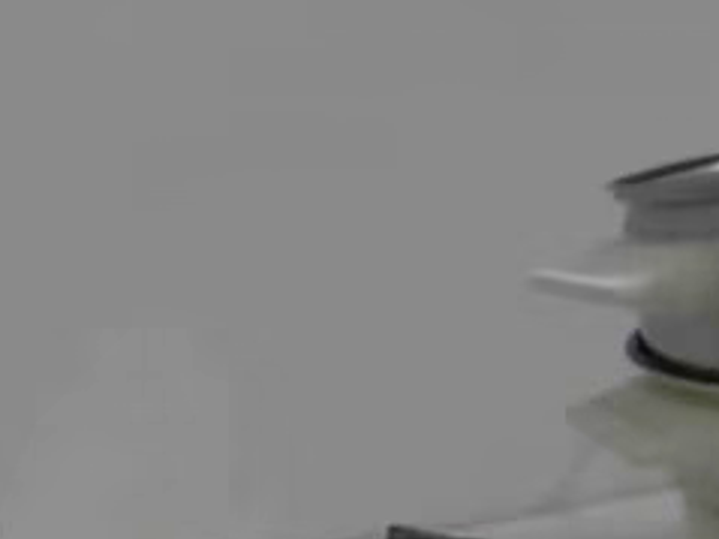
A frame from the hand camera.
Which object lies further away from the lens, the spot at (410, 275) or the spot at (645, 215)?
The spot at (410, 275)
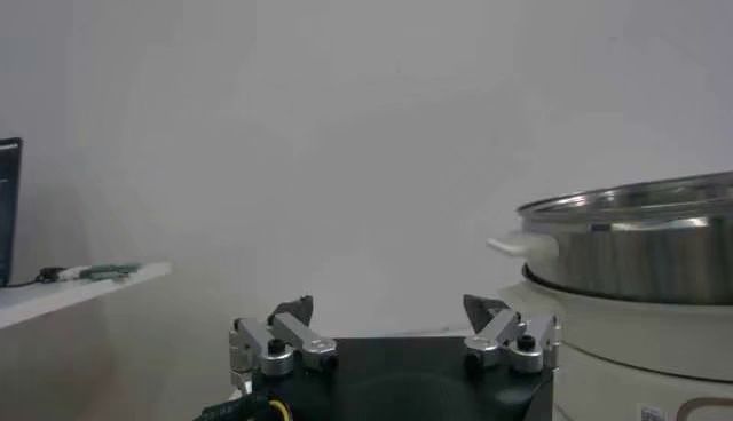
Which object lies further away from the lens, the spot at (655, 335) or the spot at (20, 105)?
The spot at (20, 105)
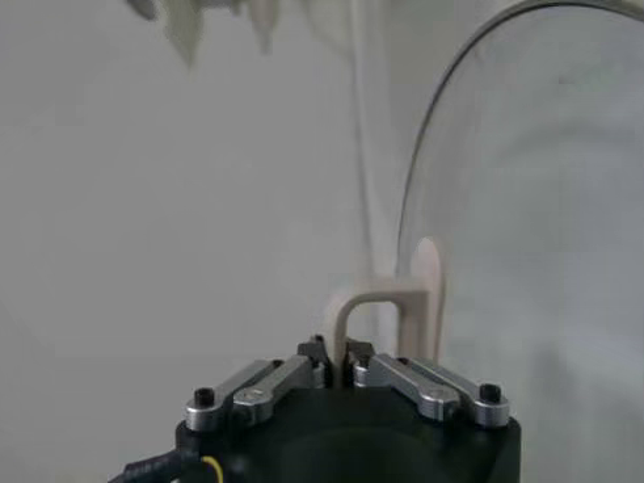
Which object lies further away from the lens, the spot at (108, 25) or the spot at (462, 100)?
The spot at (108, 25)
